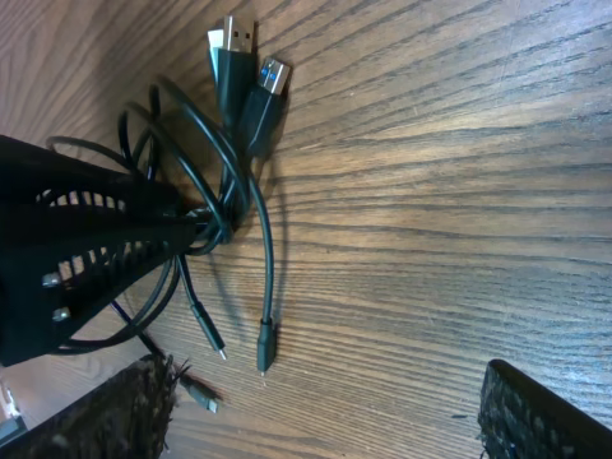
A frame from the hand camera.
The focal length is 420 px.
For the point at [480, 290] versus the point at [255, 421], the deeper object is the point at [255, 421].
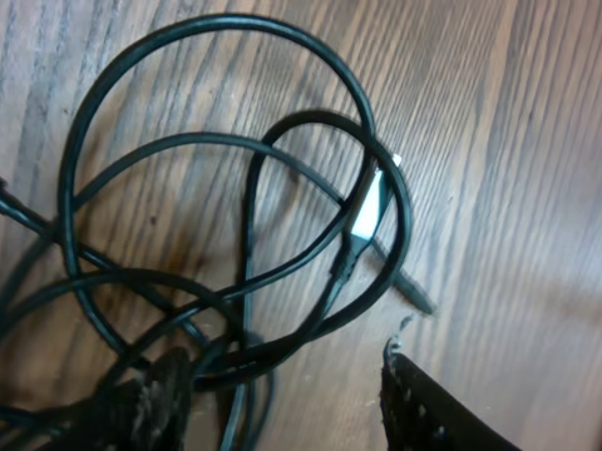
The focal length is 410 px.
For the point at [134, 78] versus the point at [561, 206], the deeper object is the point at [561, 206].
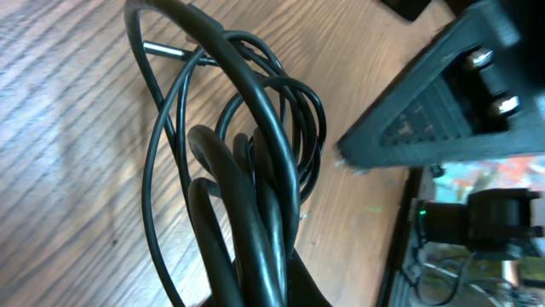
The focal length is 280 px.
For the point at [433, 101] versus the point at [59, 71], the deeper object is the point at [59, 71].
